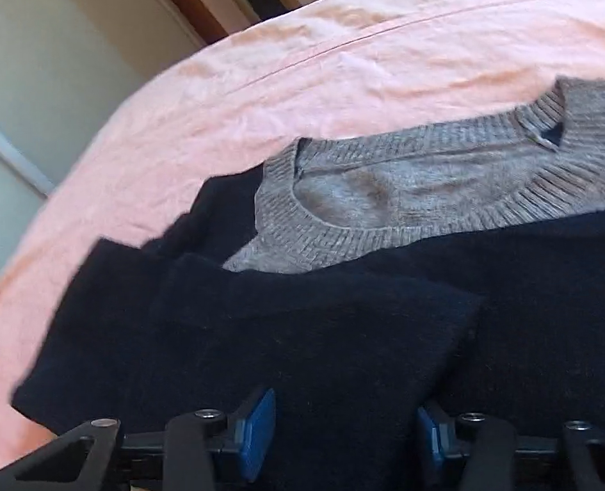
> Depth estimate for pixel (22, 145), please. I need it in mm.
832
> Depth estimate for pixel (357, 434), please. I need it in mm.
123
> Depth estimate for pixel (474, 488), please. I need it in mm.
64
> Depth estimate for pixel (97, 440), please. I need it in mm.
81
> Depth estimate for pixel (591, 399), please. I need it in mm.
114
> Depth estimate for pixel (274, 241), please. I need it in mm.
247
